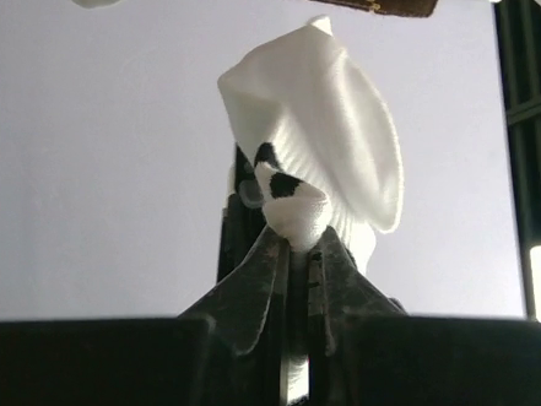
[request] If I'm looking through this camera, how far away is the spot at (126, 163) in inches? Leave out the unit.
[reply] 30.8
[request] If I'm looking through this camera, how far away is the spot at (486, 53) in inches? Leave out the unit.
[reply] 39.0
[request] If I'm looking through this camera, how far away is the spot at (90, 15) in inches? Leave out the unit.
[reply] 31.4
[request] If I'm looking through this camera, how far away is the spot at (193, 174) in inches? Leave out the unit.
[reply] 31.7
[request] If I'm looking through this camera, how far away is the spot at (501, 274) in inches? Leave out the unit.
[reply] 36.4
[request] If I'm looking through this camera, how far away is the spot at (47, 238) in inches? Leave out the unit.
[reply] 29.1
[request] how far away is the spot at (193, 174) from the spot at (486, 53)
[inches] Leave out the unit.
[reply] 24.4
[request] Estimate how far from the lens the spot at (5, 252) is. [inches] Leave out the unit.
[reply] 28.4
